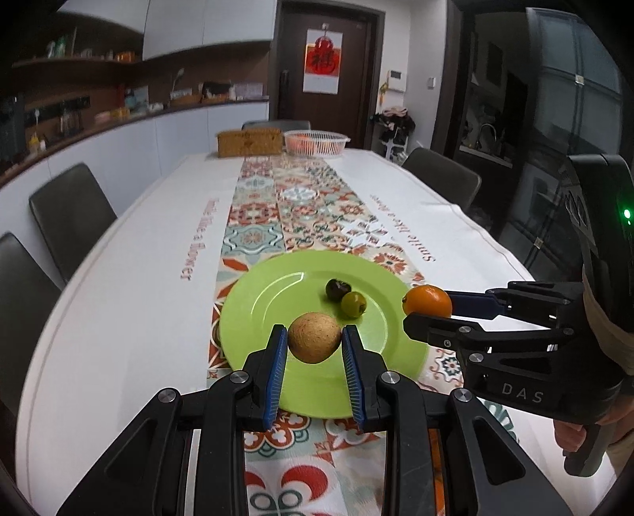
Estimate depth: the spot at pixel <301, 460>. A rough figure will do. Spell it out. fifteen centimetres
What's the length of the vector from the spot at pixel <498, 148> to the spot at pixel <418, 199>? A rough figure will do. Spell it out. two hundred eighty-two centimetres
please estimate depth for the spot at pixel <269, 114>
A rough figure will do. Spell it out. one hundred sixty-one centimetres
